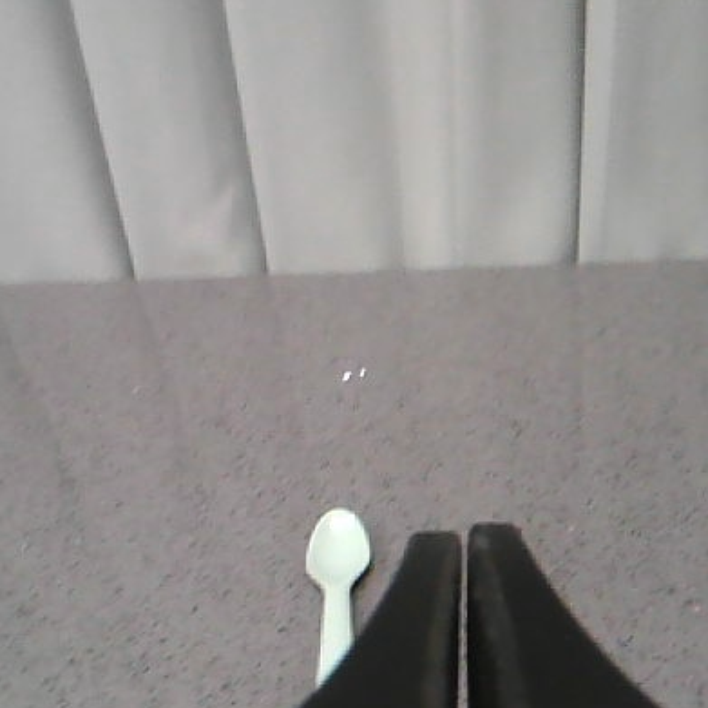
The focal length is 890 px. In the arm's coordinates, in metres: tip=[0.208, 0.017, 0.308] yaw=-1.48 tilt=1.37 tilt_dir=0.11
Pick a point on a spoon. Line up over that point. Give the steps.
Spoon: at (339, 544)
Going straight down, the gripper lands: below the picture
Gap right in the picture ≈ -0.069 m
Gap up in the picture ≈ 0.254 m
Picture right, in the arm's axes = (cos(yaw), sin(yaw)) = (cos(-1.48), sin(-1.48)) = (0.091, -0.996)
Picture up, in the arm's axes = (-sin(yaw), cos(yaw)) = (0.996, 0.091)
Move = gap right × picture right + gap up × picture up = -0.069 × (0.091, -0.996) + 0.254 × (0.996, 0.091) = (0.247, 0.092) m
Goal = tip + move = (0.208, 0.017) + (0.247, 0.092) = (0.455, 0.109) m
Length of the move = √(0.247² + 0.092²) = 0.264 m
Lined up to begin with (within 0.02 m)? 0.264 ≥ 0.02, so no
